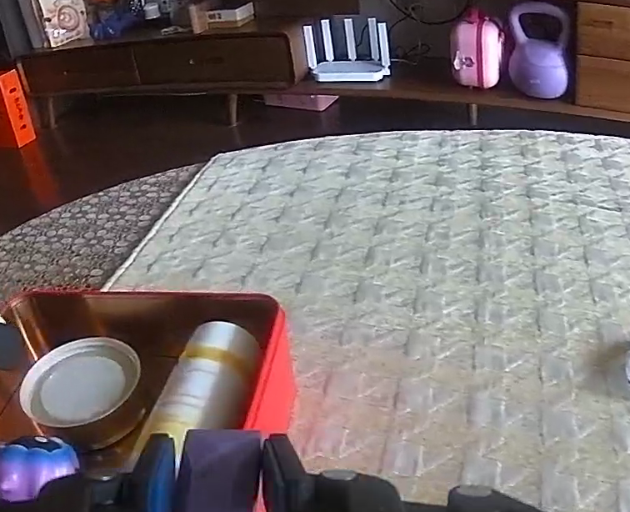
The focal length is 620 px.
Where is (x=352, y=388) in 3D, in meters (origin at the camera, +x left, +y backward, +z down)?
(-0.024, -0.367, 0.078)

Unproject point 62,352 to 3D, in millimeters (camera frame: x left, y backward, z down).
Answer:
(160, -369, 60)

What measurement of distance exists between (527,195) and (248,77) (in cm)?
152.4

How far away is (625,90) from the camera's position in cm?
150.0

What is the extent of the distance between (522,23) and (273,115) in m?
0.914

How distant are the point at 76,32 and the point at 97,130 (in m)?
0.413

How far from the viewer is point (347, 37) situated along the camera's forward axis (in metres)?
1.906

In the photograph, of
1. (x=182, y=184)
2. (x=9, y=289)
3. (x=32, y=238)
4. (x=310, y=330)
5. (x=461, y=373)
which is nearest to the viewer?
(x=461, y=373)

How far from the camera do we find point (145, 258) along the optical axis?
20.27 inches

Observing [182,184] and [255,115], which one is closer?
[182,184]

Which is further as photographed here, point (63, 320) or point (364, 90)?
point (364, 90)

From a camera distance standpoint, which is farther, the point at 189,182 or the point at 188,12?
the point at 188,12

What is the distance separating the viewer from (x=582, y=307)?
409mm

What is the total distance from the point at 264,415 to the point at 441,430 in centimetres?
10.6

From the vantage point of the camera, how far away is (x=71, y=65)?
83.51 inches

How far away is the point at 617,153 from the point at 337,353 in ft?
1.361

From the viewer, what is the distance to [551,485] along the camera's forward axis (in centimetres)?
29.3

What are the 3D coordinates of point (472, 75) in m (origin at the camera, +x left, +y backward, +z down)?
(-0.453, -1.676, -0.510)

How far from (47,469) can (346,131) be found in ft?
5.815

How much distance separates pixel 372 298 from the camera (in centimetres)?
44.0

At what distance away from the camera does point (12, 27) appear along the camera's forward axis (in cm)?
214.6

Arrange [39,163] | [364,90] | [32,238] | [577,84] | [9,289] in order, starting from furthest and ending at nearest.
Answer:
[39,163] → [364,90] → [577,84] → [32,238] → [9,289]

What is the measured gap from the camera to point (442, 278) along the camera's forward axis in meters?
0.453
